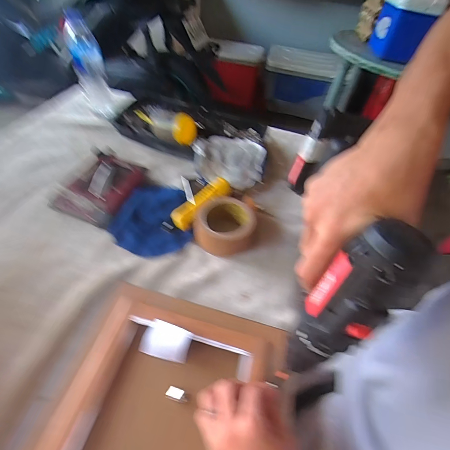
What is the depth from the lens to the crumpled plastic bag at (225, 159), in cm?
61.1
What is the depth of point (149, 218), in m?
0.507
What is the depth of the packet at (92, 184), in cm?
54.6
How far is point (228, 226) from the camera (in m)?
0.465
